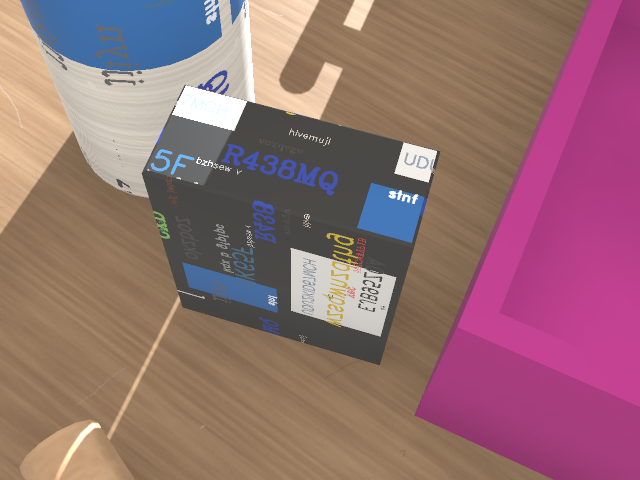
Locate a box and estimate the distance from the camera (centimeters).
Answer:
(287, 219), 19.4 centimeters

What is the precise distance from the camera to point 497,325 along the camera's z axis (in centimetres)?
18.8

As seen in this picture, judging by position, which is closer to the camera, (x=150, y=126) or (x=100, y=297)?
(x=150, y=126)

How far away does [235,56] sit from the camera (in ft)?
0.802

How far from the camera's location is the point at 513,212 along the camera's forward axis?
20.3cm

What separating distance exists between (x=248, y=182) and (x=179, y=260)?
2.02 inches

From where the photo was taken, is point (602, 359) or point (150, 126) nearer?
point (602, 359)

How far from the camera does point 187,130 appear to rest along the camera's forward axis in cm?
20.0

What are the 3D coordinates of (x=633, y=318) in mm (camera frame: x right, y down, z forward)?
(106, 27, 269)

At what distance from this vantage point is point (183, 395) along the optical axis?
0.255 meters

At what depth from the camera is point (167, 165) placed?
0.195 meters

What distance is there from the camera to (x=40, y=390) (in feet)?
0.833

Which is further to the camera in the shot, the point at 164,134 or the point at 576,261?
the point at 576,261

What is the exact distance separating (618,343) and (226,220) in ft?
0.469

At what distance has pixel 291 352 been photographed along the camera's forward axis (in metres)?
0.263

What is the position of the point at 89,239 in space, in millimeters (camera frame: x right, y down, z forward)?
(-81, 0, 280)

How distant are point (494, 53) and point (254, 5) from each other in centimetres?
10.2
